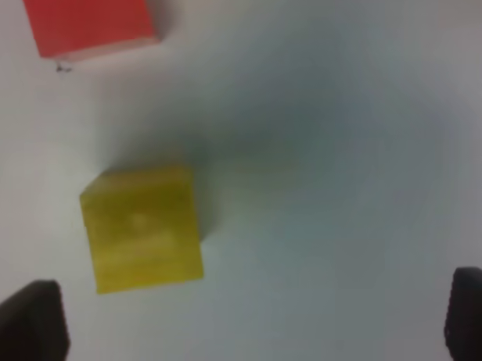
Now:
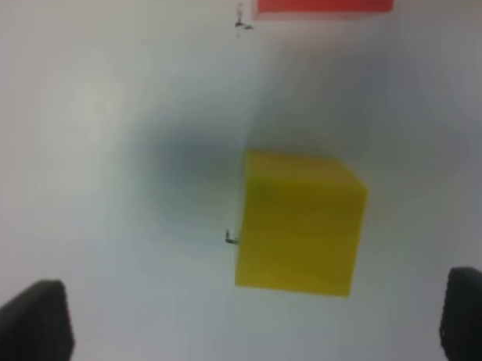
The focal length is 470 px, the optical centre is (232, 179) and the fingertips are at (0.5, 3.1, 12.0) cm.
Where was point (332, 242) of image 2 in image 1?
[173, 235]
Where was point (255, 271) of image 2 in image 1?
[113, 277]
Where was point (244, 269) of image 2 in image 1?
[103, 279]
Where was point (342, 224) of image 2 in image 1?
[177, 218]
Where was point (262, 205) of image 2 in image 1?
[103, 220]
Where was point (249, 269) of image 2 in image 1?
[108, 277]
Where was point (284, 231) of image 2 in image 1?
[128, 237]
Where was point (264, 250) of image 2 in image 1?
[116, 258]
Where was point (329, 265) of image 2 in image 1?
[176, 255]
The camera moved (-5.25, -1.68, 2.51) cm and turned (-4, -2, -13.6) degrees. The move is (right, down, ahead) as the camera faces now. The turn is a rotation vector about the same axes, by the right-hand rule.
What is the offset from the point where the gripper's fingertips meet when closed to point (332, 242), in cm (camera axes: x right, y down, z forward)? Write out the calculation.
In image 1: (173, 235)
Lens distortion: small
Without the rotation = (173, 235) rotated by (4, 2, 13.6) degrees = (182, 189)
Shift in x = 182 - 332 = -150 px
Pixels from centre = 182 - 232 = -50 px
Depth = (focal length * move right - pixels from centre * move ahead) / shift = (470 * (-5.25) - (-50) * 2.51) / (-150) = (-2467.5 - (-125.5)) / (-150) = -2342 / (-150) = 15.6 cm
Right of the camera = (x - centre x) * depth / focal length = (332 - 232) * 15.6 / 470 = 3.3 cm
Down from the camera = (y - centre y) * depth / focal length = (242 - 179) * 15.6 / 470 = 2.1 cm
From the fingertips = (right, down, depth) - fingertips = (3.3, 2.1, 15.6) - (0.5, 3.1, 12.0) = (2.8, -1.0, 3.6) cm
If I closed now, would that point be between the fingertips? no
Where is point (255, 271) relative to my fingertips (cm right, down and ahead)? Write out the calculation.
In image 1: (113, 277)
Lens distortion: small
Without the rotation = (113, 277) rotated by (4, 2, 13.6) degrees = (116, 215)
Shift in x = 116 - 255 = -139 px
Pixels from centre = 116 - 232 = -116 px
Depth = (focal length * move right - pixels from centre * move ahead) / shift = (470 * (-5.25) - (-116) * 2.51) / (-139) = (-2467.5 - (-291.16)) / (-139) = -2176.34 / (-139) = 15.7 cm
Right of the camera = (x - centre x) * depth / focal length = (255 - 232) * 15.7 / 470 = 0.8 cm
Down from the camera = (y - centre y) * depth / focal length = (271 - 179) * 15.7 / 470 = 3.1 cm
From the fingertips = (right, down, depth) - fingertips = (0.8, 3.1, 15.7) - (0.5, 3.1, 12.0) = (0.3, 0.0, 3.7) cm
If I closed now, would that point be between the fingertips? no
